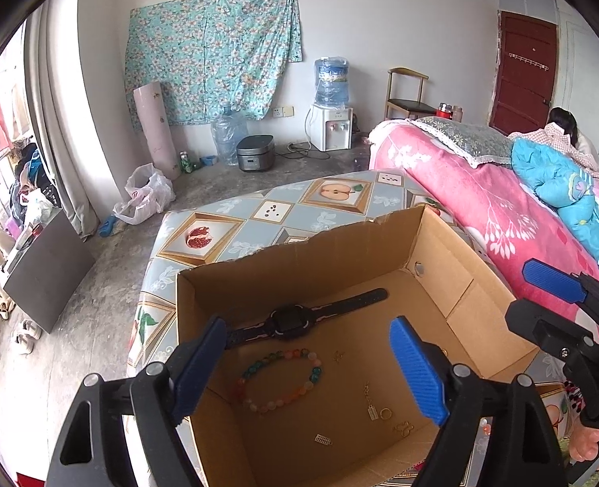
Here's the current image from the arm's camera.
What's the z-distance of the surface at (230, 137) from the camera?
1.579 m.

Which would the camera see as farther away: the surface at (126, 358) or the surface at (349, 464)?
The surface at (126, 358).

Quick one: depth of the surface at (104, 171)?
1.117 m.

Please identify which of the surface at (318, 271) and the surface at (291, 98) is nearest the camera.
The surface at (318, 271).

Estimate the camera's range to the surface at (496, 144).
0.612 m.

Between the surface at (291, 98) and the surface at (318, 271), what's the distance?
1.813 m.

Taking depth into account, what's the distance between the surface at (104, 171) and the surface at (349, 464)?
1.720 m.

